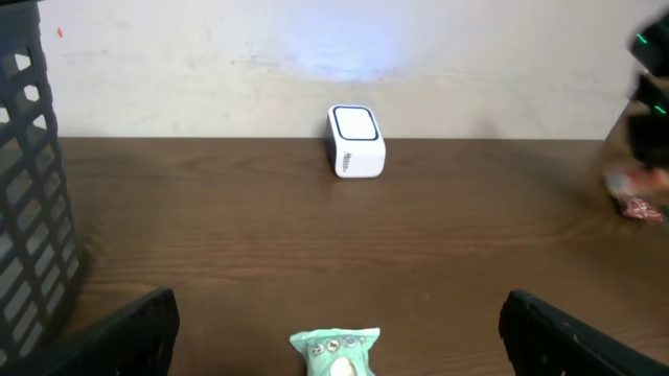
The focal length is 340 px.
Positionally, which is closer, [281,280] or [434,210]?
[281,280]

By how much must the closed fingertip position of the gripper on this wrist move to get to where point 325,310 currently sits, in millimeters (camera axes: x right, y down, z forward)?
(-11, 100, 276)

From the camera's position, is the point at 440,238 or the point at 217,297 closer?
the point at 217,297

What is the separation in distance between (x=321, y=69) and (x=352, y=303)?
1.410 ft

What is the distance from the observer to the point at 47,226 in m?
0.260

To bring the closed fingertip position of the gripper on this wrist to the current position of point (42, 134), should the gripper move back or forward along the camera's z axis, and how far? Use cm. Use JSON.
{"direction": "forward", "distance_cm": 14.7}

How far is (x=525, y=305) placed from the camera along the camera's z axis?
0.084 metres

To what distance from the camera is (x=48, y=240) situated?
0.264 metres

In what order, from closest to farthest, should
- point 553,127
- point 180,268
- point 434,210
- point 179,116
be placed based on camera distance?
point 180,268, point 434,210, point 179,116, point 553,127

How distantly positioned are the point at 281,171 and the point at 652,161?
551 mm

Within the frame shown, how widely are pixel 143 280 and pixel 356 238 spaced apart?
0.864ft

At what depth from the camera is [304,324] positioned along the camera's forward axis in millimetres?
354

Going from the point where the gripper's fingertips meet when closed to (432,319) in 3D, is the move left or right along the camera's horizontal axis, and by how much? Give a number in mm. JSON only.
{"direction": "right", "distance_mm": 109}

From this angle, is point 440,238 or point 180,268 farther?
point 440,238

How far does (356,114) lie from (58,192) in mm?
454

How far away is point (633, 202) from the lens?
60.8 cm

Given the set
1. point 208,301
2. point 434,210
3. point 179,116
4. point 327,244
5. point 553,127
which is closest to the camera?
point 208,301

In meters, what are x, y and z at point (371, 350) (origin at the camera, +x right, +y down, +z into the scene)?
(0.035, 0.163, 0.341)

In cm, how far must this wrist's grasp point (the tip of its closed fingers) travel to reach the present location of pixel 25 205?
25.1

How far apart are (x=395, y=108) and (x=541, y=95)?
0.367 m

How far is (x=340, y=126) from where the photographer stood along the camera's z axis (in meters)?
0.589

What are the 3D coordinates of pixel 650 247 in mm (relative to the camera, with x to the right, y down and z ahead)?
(522, 96, 558)

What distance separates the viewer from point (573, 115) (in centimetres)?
84.4

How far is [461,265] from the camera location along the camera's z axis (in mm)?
459

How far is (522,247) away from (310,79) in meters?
0.455

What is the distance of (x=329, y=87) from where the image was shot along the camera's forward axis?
25.58 inches

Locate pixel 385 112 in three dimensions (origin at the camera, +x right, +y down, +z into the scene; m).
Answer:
(0.102, -0.160, 0.710)
